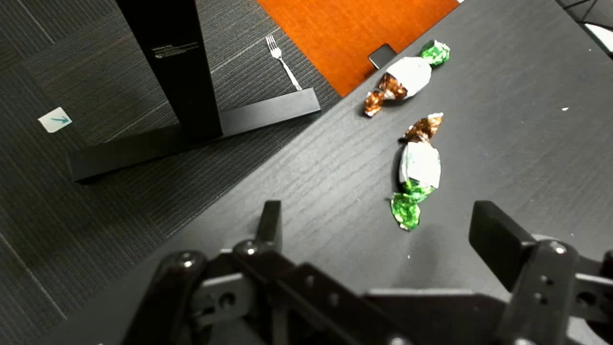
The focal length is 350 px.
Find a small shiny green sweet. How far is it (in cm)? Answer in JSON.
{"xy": [435, 51], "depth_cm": 20.7}
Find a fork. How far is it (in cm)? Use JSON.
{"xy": [275, 51], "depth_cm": 103.2}
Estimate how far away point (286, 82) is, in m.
1.016
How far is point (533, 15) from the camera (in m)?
0.236
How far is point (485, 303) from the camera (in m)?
0.093
